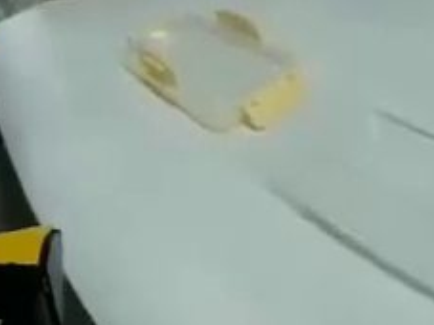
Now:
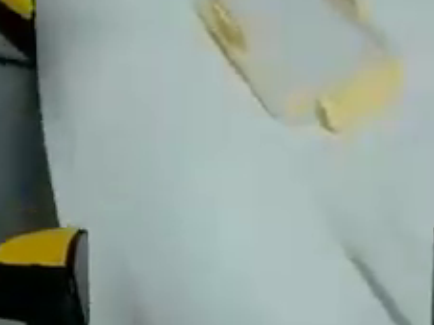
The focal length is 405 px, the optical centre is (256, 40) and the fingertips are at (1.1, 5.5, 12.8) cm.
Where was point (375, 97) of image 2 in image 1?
[291, 98]
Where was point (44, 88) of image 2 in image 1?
[6, 135]
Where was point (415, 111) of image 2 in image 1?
[326, 102]
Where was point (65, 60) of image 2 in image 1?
[20, 115]
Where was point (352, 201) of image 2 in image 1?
[290, 173]
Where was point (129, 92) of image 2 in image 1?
[82, 131]
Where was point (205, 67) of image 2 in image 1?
[141, 106]
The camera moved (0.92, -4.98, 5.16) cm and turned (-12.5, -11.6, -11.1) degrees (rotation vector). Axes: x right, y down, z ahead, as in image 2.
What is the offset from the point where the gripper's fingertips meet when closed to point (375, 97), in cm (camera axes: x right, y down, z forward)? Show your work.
Match in image 1: (291, 98)
Lens distortion: small
With the camera's turn undone = (291, 98) rotated by (12.5, 11.6, 11.1) degrees = (372, 24)
Parallax in y = 24 - 97 = -73 px
Pixels from centre = 24 - 40 = -16 px
Depth = (focal length · move down - pixels from centre · move ahead) / parallax = (405 · (-4.98) - (-16) · 5.16) / (-73) = (-2016.9 - (-82.56)) / (-73) = -1934.34 / (-73) = 26.5 cm
Right of the camera ≈ 8.1 cm
Down from the camera ≈ 3.9 cm
From the fingertips = (right, down, depth) - fingertips = (8.1, 3.9, 26.5) - (1.1, 5.5, 12.8) = (7.0, -1.6, 13.7) cm
Is that point where the fingertips would close? no
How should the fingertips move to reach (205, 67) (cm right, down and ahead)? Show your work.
Match in image 1: (141, 106)
Lens distortion: small
With the camera's turn undone = (141, 106) rotated by (12.5, 11.6, 11.1) degrees = (225, 2)
Parallax in y = 2 - 67 = -65 px
Pixels from centre = 2 - 40 = -38 px
Depth = (focal length · move down - pixels from centre · move ahead) / parallax = (405 · (-4.98) - (-38) · 5.16) / (-65) = (-2016.9 - (-196.08)) / (-65) = -1820.82 / (-65) = 28.0 cm
Right of the camera = (x - centre x) · depth / focal length = (205 - 256) · 28.0 / 405 = -3.5 cm
Down from the camera = (y - centre y) · depth / focal length = (67 - 40) · 28.0 / 405 = 1.9 cm
From the fingertips = (right, down, depth) - fingertips = (-3.5, 1.9, 28.0) - (1.1, 5.5, 12.8) = (-4.6, -3.6, 15.2) cm
Is that point where the fingertips would close? no
